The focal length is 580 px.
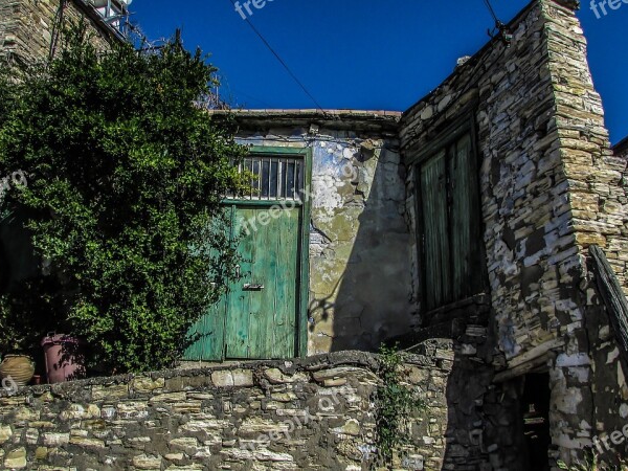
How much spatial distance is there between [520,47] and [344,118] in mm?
2897

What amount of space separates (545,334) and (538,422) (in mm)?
1939

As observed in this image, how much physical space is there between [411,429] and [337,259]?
3072 mm

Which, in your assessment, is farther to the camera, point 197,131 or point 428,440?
point 197,131

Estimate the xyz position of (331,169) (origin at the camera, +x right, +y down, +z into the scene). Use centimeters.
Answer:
(25, -97, 843)

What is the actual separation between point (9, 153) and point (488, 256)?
5571 mm

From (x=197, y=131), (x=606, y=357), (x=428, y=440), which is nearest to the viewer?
(x=606, y=357)

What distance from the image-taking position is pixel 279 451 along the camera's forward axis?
5.19 meters

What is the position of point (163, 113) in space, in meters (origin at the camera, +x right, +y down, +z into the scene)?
(-1.76, -1.43, 6.76)

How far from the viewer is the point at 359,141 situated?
28.1 ft

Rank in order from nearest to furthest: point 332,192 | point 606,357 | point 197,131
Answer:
point 606,357 → point 197,131 → point 332,192

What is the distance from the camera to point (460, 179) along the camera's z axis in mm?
7246

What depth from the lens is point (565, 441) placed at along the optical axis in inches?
200

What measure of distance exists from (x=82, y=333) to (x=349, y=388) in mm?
2943

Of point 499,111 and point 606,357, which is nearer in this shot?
point 606,357

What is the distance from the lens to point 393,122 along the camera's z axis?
850cm

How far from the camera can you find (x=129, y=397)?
17.8ft

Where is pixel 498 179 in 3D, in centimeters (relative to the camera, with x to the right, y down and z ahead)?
(207, -63, 642)

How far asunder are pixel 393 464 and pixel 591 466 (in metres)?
1.69

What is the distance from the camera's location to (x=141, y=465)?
5.22 meters

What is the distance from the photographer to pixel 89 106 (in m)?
6.67

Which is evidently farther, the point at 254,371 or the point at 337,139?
the point at 337,139

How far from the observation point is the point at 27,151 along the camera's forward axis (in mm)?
6534
